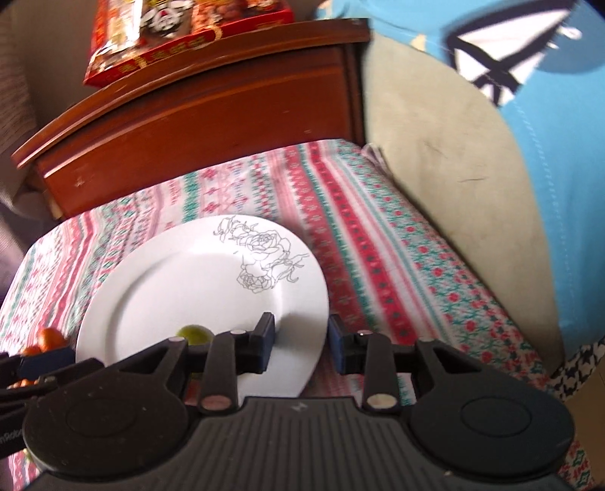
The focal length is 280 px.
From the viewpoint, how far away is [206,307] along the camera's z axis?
173mm

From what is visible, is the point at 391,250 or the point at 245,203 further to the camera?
the point at 245,203

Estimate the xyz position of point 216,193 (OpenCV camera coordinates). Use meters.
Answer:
(-0.091, -0.068, 0.298)

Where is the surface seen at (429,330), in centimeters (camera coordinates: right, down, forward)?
(7.6, 4.4, 14.9)

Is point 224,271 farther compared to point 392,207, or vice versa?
point 392,207

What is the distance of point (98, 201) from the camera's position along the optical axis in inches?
12.32

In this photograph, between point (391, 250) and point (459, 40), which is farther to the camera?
point (391, 250)

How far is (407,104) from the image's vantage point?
0.688ft

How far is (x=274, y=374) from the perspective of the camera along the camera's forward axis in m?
0.13

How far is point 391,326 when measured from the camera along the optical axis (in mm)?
159

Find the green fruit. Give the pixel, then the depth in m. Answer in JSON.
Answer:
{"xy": [194, 334], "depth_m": 0.144}

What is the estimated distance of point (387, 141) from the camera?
0.28 metres

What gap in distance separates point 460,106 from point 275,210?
7.31 inches

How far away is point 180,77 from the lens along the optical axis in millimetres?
229

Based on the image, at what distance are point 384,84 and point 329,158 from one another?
110 mm

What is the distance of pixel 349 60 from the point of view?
0.853ft

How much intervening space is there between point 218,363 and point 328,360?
0.08 meters

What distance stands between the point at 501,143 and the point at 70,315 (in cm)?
37.5
